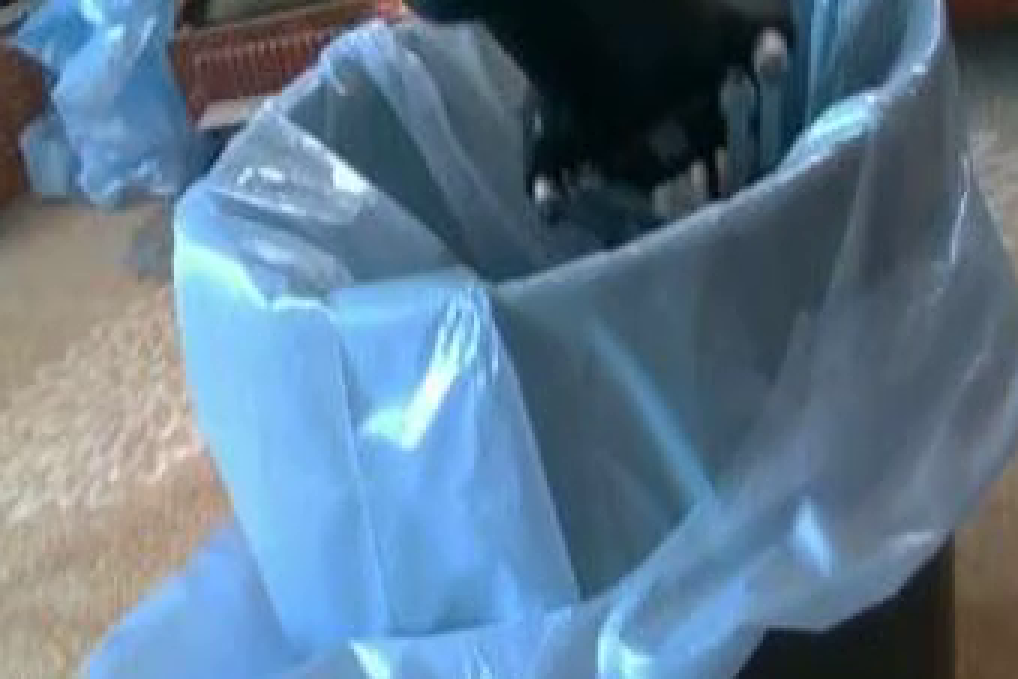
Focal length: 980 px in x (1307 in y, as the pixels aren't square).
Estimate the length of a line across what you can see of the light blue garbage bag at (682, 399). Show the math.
Real span ≈ 20.8 cm
Edge pixels: (179, 295), (1002, 466)
Span in pixels = √((1002 − 179)² + (466 − 295)²) = 841 px
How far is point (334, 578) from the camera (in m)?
0.240
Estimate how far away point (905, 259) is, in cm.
21.5
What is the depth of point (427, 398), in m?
0.209
